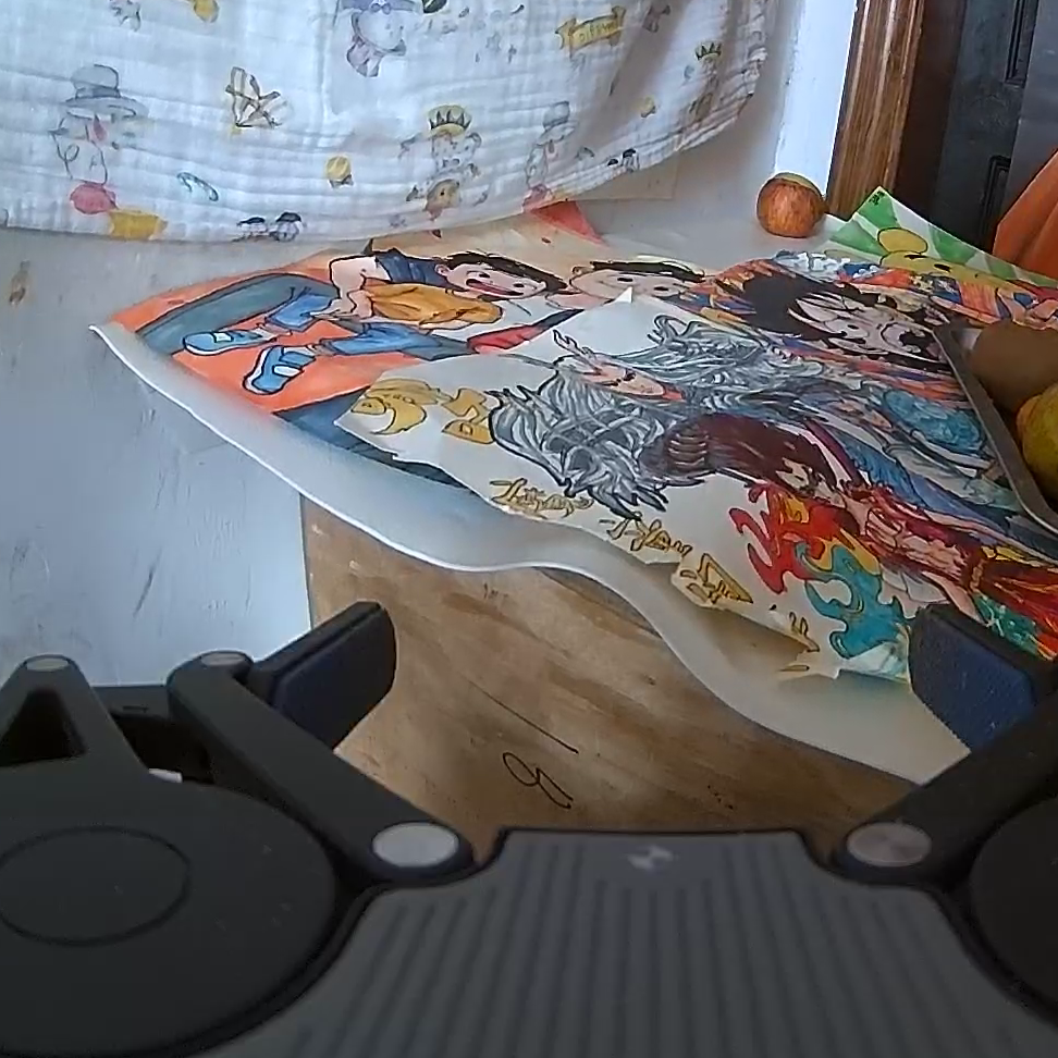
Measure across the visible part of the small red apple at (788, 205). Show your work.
Physical size ~ 6.8 cm
Opposite edges: (759, 191), (820, 222)
Apparent size = sqrt((820 - 759)**2 + (222 - 191)**2) = 68 px
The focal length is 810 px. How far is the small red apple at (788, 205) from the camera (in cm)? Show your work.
Depth = focal length * physical size / apparent size = 810 * 6.8 / 68 = 81.0 cm
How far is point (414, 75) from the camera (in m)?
0.397
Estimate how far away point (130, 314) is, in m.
0.318
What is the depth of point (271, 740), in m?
0.072
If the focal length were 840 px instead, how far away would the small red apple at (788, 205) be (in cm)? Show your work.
Depth = focal length * physical size / apparent size = 840 * 6.8 / 68 = 84.0 cm
